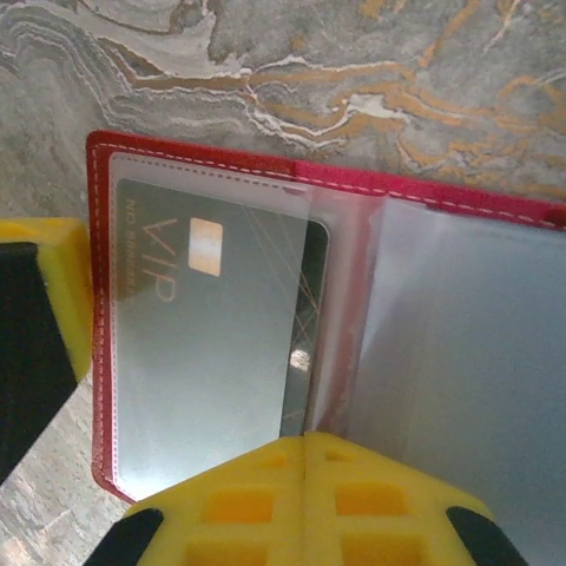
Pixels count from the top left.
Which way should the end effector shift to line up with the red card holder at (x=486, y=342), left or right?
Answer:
right
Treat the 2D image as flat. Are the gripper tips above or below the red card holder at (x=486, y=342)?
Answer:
below
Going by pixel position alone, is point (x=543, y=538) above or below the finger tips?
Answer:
below
